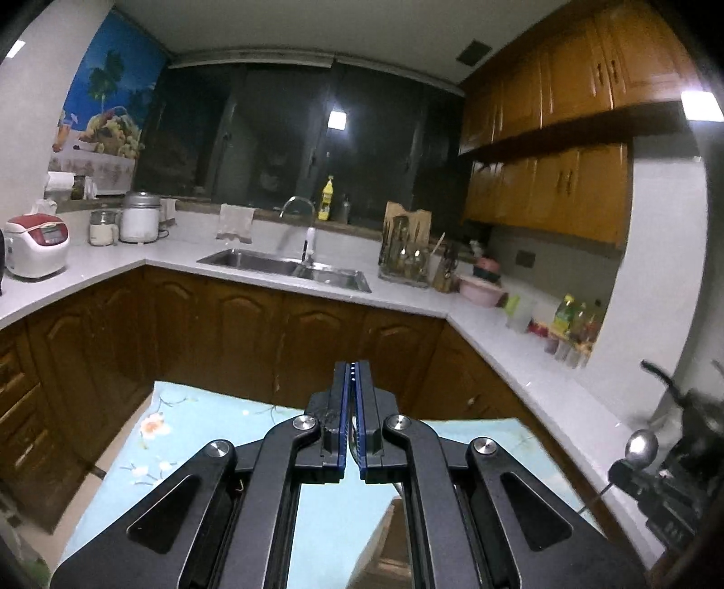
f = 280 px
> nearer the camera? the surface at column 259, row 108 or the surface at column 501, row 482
The surface at column 501, row 482, by the look of it.
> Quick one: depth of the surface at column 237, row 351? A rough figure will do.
Looks like 1.2 m.
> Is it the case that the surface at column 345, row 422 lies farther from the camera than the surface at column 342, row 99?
no
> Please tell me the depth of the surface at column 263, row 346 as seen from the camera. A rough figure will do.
The camera is 1.2 m from the surface at column 263, row 346.
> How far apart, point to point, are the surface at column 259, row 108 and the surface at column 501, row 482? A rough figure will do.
approx 2.1 m
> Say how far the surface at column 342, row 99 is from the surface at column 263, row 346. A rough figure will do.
They're about 1.6 m apart.
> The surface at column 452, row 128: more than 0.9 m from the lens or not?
yes
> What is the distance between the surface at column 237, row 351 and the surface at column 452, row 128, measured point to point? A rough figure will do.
approx 2.0 m
